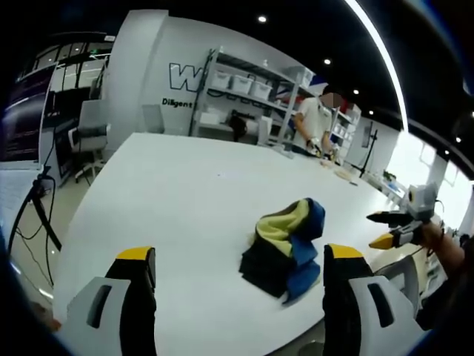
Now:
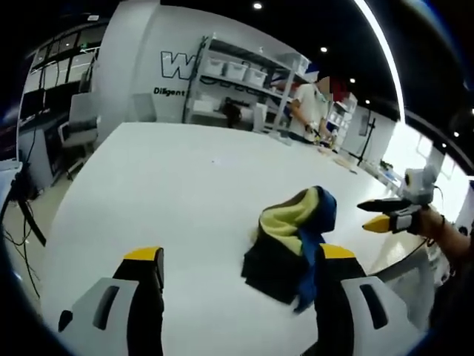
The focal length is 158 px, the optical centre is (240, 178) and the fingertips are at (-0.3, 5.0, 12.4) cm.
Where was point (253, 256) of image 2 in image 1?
[250, 256]
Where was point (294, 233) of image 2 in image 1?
[286, 238]
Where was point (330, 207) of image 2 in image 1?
[319, 216]
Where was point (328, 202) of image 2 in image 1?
[317, 212]
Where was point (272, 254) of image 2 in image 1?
[266, 255]
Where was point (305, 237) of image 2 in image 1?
[296, 242]
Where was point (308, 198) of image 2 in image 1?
[299, 208]
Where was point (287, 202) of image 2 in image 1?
[281, 211]
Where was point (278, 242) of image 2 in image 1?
[272, 245]
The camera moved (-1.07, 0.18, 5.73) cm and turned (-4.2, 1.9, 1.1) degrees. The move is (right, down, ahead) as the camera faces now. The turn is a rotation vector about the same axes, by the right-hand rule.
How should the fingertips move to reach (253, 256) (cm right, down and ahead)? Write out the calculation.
Same point in image 1: (250, 256)
Lens distortion: too large to triangulate
Depth by eye ≈ 24.2 cm
Right of the camera ≈ 2.1 cm
Down from the camera ≈ 13.1 cm
From the fingertips = (right, down, depth) - fingertips = (2.1, 13.1, 24.2) - (-0.3, 5.0, 12.4) = (2.4, 8.1, 11.8) cm
Is that point where the fingertips would close? no
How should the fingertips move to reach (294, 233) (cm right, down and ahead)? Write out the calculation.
Same point in image 1: (286, 238)
Lens distortion: small
Without the rotation = (286, 238) rotated by (4.2, -1.9, -1.1) degrees = (280, 224)
Disparity in x = 280 - 294 = -14 px
Pixels from centre = 280 - 240 = 40 px
Depth = (focal length * move right - pixels from centre * move ahead) / disparity = (158 * (-1.07) - 40 * 5.73) / (-14) = (-169.06 - 229.2) / (-14) = -398.26 / (-14) = 28.4 cm
Right of the camera ≈ 10.7 cm
Down from the camera ≈ 11.0 cm
From the fingertips = (right, down, depth) - fingertips = (10.7, 11.0, 28.4) - (-0.3, 5.0, 12.4) = (11.0, 6.0, 16.0) cm
Is that point where the fingertips would close? no
